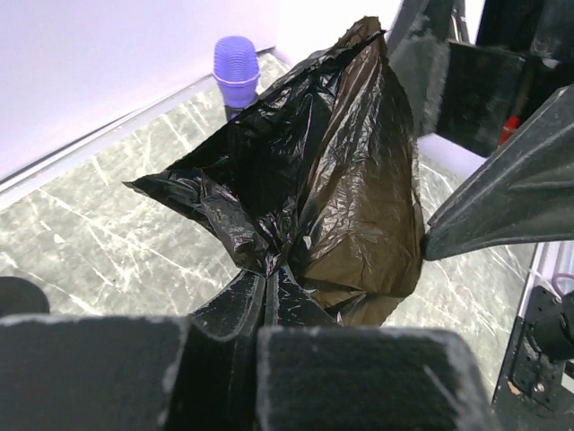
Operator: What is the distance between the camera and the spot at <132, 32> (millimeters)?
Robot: About 536 millimeters.
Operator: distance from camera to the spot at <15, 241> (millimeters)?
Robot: About 469 millimeters.
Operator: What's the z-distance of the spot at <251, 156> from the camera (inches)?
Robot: About 5.7 inches.
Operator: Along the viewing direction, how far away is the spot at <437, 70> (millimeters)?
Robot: About 180 millimeters.
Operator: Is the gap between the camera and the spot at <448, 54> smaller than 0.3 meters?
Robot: Yes.
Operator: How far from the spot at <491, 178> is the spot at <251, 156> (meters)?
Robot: About 0.087 meters.
